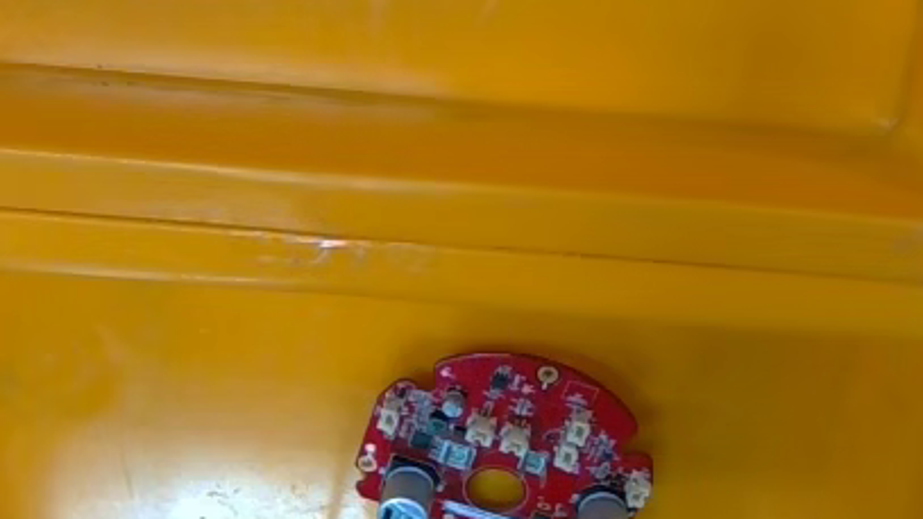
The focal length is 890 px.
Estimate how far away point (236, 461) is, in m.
0.291
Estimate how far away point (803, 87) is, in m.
0.258
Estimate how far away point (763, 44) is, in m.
0.254
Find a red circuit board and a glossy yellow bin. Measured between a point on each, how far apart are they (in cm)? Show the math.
Red circuit board: at (561, 438), depth ≈ 27.3 cm
Glossy yellow bin: at (148, 422), depth ≈ 28.7 cm
Gap across the image ≈ 13.3 cm
Depth gap = 28.7 − 27.3 = 1.4 cm
Distance = √(gap across the image² + depth gap²) = √(13.3² + 1.4²) = 13.4 cm
